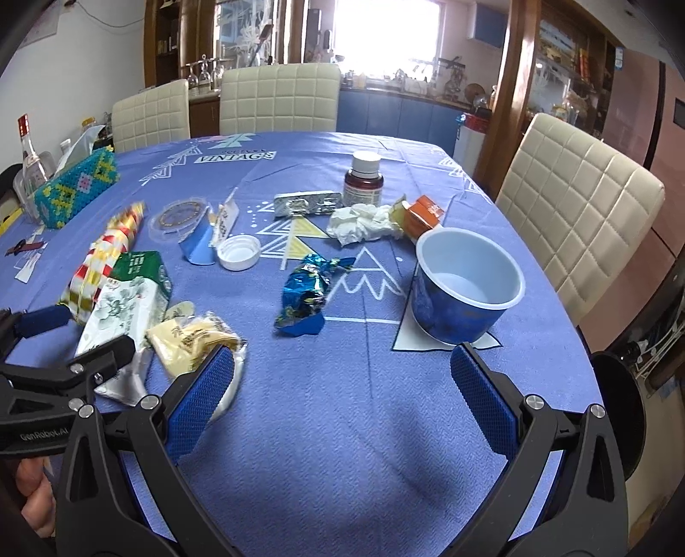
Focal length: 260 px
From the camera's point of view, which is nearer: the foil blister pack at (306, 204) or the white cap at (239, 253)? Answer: the white cap
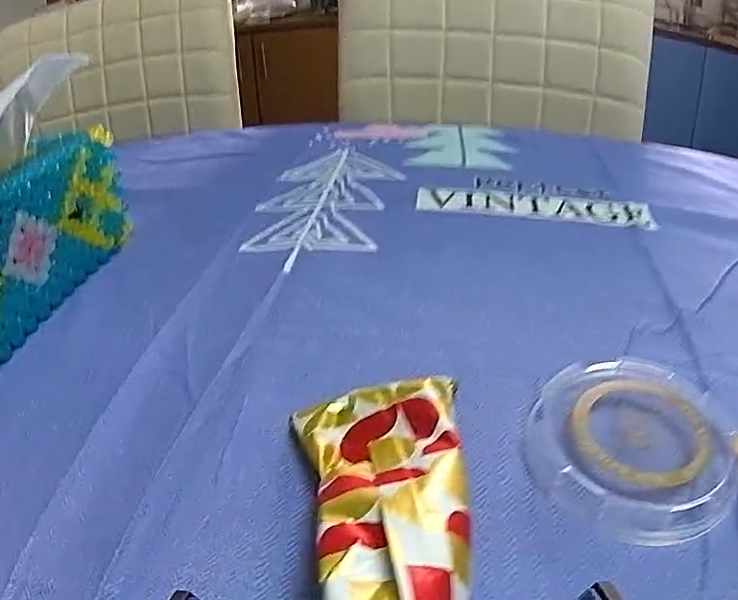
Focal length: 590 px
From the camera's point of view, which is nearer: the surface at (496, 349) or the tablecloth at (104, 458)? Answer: the tablecloth at (104, 458)
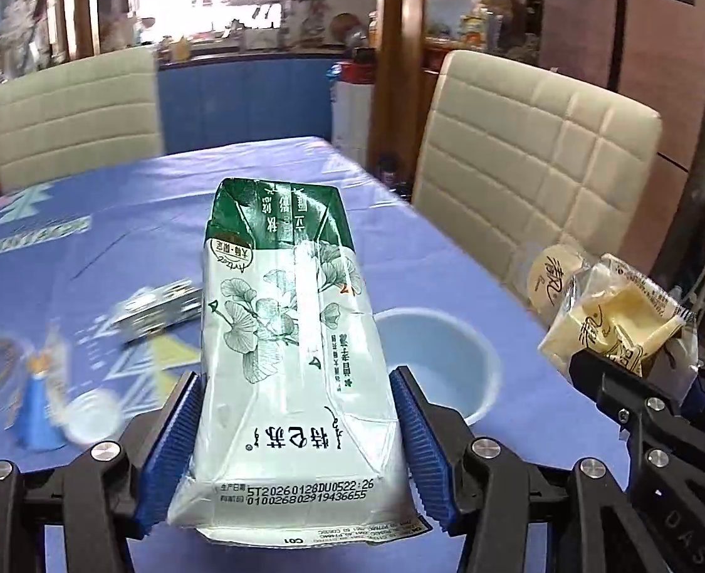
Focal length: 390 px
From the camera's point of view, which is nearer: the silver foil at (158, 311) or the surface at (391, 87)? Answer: the silver foil at (158, 311)
